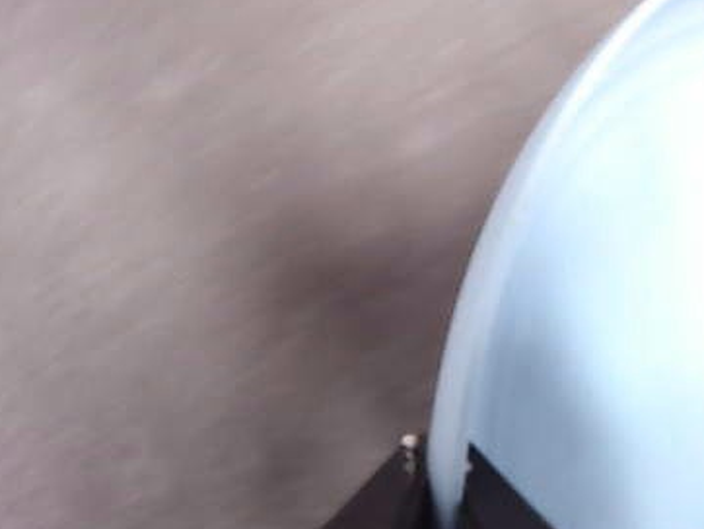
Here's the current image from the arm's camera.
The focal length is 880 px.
What depth would a depth sensor at the camera report for the point at x=277, y=84 (mm)? Digits only.
340
what depth is the point at x=504, y=238 at
Use mm. Digits only.
123
Relative to the camera, is the point at x=535, y=177 nearer than the point at x=281, y=226? Yes or no?
yes
How far is the point at x=133, y=343 from me, looking through this camera (mm)? Digits only.
301
Say whether the point at x=24, y=349 is located less than 200 mm from the camera that shot this. Yes or no?
no
If you measured straight from the point at x=24, y=349 to the point at x=133, y=343 with a ruler, what would you get (mm)? Digits only.
36
How far into the scene is the point at x=634, y=479, counting from the camera (mm)? Digits only.
158
